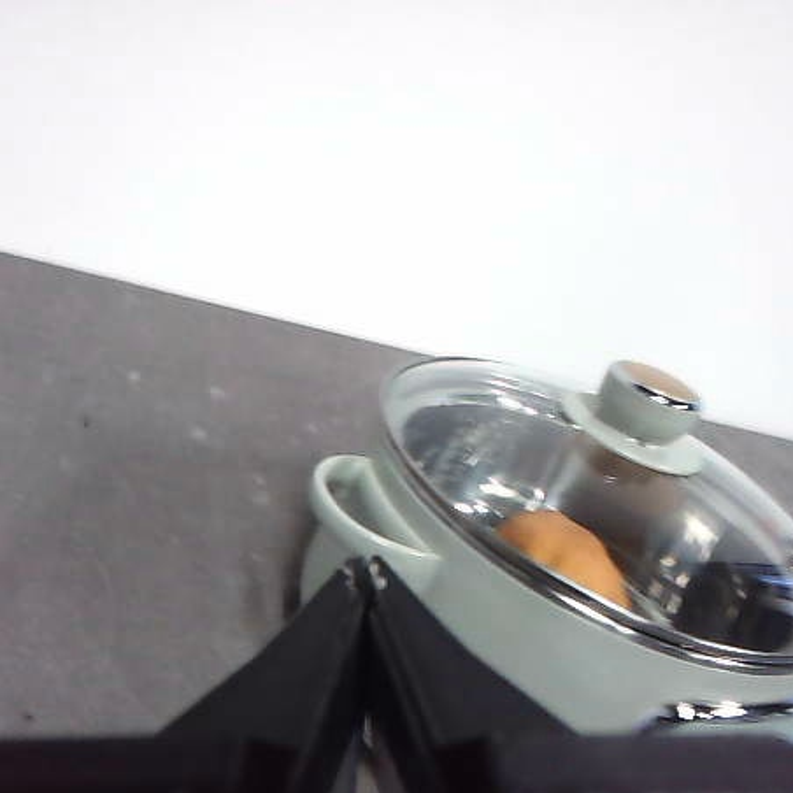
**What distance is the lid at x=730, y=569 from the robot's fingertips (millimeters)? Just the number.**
359

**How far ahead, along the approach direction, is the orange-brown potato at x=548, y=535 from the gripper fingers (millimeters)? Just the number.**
241

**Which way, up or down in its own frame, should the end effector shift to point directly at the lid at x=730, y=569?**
down

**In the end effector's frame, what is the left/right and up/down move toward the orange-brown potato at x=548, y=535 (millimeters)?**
right: 93; down: 122

